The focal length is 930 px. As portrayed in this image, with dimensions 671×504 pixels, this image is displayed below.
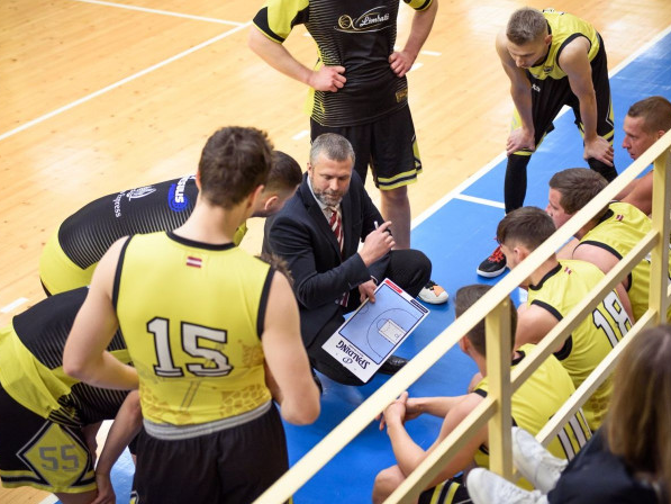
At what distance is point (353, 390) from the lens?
464 cm

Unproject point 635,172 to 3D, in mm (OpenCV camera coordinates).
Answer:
(923, -244, 2857)

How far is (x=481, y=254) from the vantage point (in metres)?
5.70

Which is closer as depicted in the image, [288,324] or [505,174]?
[288,324]

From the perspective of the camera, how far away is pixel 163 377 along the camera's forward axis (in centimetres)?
264

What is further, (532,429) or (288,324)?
(532,429)

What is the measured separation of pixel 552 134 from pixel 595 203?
15.0ft

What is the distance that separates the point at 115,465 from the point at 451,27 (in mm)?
6734

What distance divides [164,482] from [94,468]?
1.08m

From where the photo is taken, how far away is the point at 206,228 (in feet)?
8.08

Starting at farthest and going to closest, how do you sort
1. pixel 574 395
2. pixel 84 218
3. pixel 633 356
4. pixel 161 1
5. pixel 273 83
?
1. pixel 161 1
2. pixel 273 83
3. pixel 84 218
4. pixel 574 395
5. pixel 633 356

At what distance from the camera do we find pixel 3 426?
3434mm

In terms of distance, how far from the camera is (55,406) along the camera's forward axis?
11.2ft

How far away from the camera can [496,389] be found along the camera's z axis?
2.44 metres

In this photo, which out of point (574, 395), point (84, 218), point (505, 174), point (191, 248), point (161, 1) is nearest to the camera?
point (191, 248)

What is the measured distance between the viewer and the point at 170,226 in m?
3.91

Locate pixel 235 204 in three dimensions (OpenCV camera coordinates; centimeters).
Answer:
(-26, -13, 246)

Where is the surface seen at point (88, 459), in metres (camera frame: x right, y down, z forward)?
(-0.95, 0.79, 3.59)

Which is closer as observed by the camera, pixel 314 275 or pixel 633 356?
pixel 633 356

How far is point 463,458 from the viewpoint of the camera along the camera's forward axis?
3.09 meters

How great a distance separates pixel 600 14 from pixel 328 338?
634 cm

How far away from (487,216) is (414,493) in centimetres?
396

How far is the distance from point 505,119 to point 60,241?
4373 millimetres
